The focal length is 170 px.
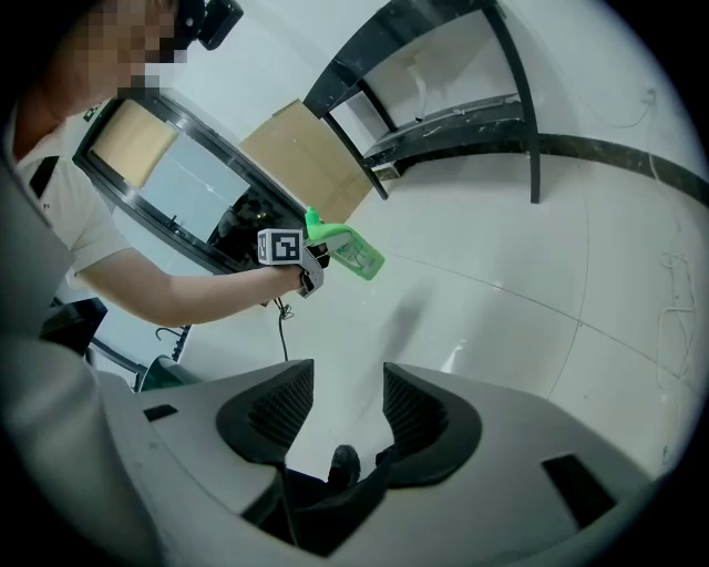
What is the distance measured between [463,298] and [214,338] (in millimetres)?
1207

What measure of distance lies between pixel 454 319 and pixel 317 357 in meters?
0.659

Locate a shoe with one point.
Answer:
(341, 465)

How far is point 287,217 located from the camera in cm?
149.0

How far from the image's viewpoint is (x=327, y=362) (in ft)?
2.454

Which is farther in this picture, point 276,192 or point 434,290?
point 276,192

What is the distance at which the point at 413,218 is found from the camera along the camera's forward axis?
871mm

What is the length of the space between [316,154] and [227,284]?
4.219 ft

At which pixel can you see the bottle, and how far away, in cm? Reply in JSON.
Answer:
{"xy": [352, 251], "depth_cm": 39.6}

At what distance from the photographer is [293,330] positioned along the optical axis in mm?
1068

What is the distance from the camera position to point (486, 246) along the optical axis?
0.533 m

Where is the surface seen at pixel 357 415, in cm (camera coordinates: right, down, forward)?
(2.0, 50.3, 52.6)

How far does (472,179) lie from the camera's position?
2.373 feet

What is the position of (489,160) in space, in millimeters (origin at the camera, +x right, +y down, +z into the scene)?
(822, -729, 700)

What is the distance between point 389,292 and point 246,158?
1.502 meters

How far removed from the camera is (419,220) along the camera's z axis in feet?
2.748

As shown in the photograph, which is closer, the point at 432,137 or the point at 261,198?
the point at 432,137

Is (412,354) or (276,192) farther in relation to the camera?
(276,192)

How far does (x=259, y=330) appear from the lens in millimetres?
1146
